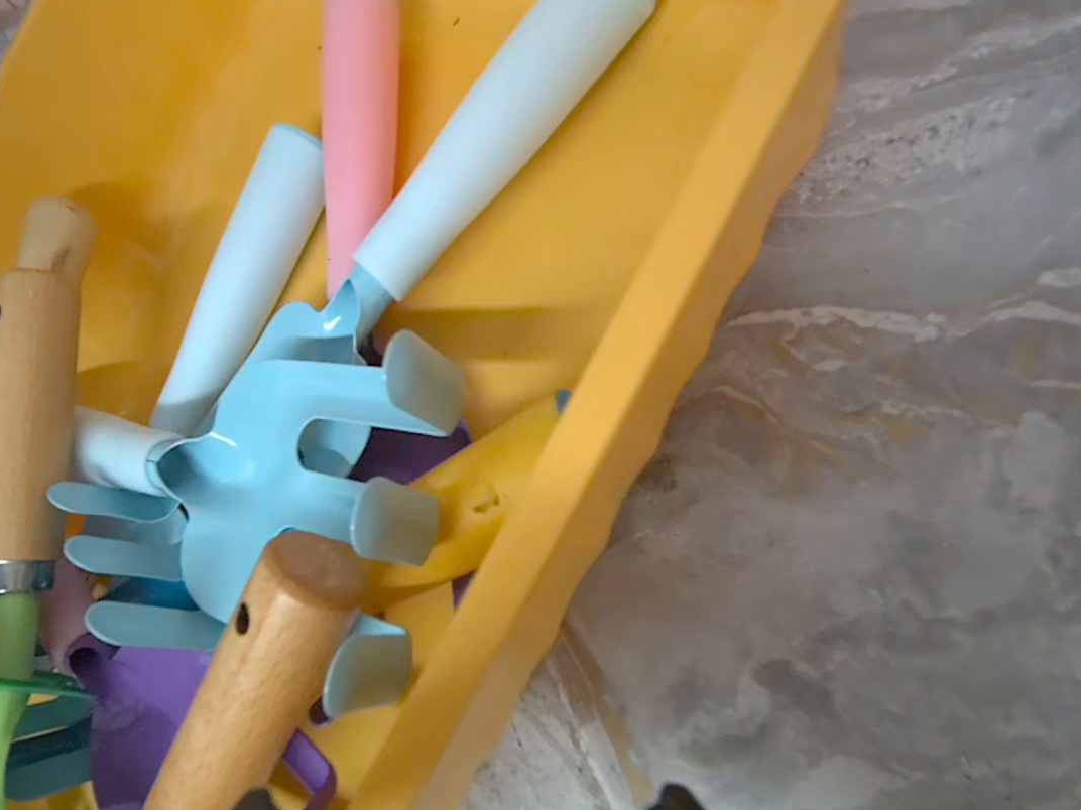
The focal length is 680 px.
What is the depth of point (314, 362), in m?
0.172
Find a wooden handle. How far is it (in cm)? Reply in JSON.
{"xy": [297, 609], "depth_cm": 12.4}
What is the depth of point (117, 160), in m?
0.245
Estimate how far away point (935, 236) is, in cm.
14.6
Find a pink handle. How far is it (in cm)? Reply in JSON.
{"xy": [364, 12], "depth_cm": 19.6}
